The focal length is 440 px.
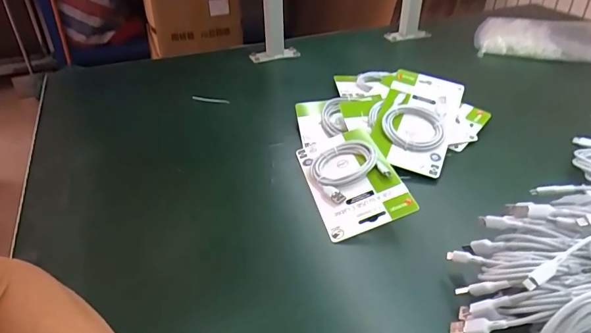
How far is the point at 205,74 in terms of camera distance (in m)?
0.83

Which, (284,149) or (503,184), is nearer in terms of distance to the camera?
(503,184)

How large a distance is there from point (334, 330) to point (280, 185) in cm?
20.8

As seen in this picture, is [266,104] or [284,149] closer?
[284,149]

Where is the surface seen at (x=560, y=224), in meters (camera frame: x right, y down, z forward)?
(0.222, 0.049, 0.368)

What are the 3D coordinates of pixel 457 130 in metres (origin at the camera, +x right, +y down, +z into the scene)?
(0.217, -0.048, 0.586)

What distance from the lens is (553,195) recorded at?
0.43 meters

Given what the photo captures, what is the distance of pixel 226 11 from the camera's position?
177.9 cm

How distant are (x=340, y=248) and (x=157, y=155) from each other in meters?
0.58

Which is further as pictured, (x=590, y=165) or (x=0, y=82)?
(x=0, y=82)

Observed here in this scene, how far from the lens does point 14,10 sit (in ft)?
7.79

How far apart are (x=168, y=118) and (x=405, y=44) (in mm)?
503

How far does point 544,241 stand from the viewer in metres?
0.37

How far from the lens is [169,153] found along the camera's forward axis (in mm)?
979

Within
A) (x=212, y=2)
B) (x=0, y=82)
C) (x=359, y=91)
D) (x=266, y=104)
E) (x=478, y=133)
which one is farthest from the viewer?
(x=0, y=82)

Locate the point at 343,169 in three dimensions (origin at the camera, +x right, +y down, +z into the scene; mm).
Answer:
(60, 4, 547)

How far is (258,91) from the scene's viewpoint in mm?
820

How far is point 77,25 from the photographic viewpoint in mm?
2380

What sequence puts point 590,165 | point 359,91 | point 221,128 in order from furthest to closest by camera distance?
1. point 221,128
2. point 359,91
3. point 590,165

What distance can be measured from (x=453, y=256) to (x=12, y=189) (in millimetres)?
1914

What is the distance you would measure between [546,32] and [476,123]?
0.32 metres

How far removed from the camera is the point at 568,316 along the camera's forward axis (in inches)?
12.15

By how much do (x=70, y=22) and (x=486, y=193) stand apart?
2515 mm
